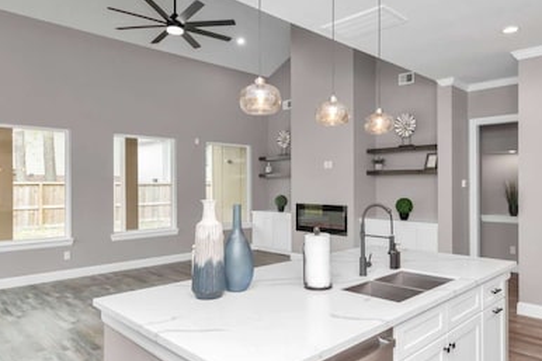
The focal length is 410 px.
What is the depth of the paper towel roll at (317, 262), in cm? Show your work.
Edges: (315, 227), (317, 290)
Real size ≈ 31.3 cm
Size in the image = √((317 - 315)² + (290 - 227)²) = 63 px
Distance = focal length · real size / size in the image = 410 · 31.3 / 63 = 203.7 cm
